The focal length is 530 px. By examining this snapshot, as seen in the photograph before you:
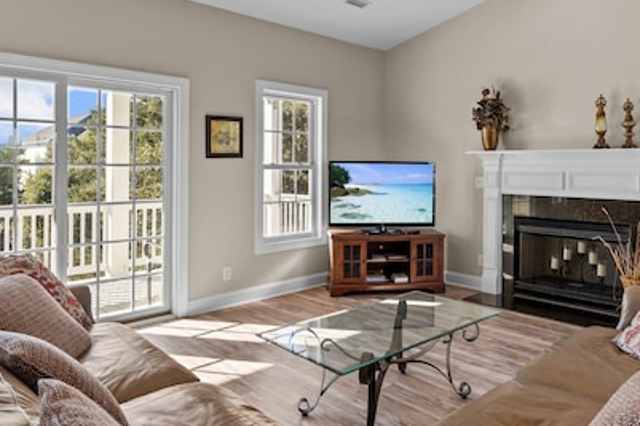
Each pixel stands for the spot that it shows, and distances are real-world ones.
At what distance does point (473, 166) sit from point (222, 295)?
2.74 meters

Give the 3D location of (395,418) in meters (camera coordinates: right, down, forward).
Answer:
(0.39, 1.04, 2.79)

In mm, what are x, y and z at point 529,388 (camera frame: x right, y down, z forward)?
(819, 681, 2079)

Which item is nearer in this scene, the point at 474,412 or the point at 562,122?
the point at 474,412

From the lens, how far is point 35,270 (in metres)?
2.68

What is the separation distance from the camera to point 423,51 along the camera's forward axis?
221 inches

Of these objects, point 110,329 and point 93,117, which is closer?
point 110,329

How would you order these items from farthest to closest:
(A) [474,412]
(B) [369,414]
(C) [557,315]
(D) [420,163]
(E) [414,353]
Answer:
(D) [420,163] → (C) [557,315] → (E) [414,353] → (B) [369,414] → (A) [474,412]

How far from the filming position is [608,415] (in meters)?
1.22

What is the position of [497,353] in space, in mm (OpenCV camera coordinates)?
(1208, 947, 3615)

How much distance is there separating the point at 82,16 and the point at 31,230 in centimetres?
155

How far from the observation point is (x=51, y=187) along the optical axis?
3.94 m

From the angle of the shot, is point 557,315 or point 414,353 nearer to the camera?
point 414,353

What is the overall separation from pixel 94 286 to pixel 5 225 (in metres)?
0.79

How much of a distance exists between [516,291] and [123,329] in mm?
3586

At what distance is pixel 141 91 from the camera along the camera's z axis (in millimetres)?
4266

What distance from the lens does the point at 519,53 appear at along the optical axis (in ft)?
15.8

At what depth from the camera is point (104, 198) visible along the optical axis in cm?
422

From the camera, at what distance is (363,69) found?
5.80 m

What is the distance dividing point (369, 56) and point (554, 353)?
14.0 ft

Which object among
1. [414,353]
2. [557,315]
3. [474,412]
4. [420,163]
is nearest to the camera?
[474,412]

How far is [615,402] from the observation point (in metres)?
1.28

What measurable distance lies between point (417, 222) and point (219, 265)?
1999 millimetres
